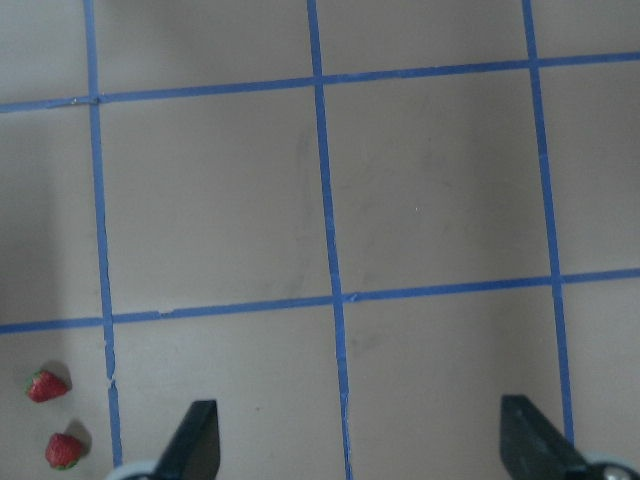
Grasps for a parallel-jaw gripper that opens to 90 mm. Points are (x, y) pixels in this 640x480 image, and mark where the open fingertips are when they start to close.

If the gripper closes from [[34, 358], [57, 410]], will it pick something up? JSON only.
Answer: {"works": true}

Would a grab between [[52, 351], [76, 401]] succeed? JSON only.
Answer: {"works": false, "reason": "slips"}

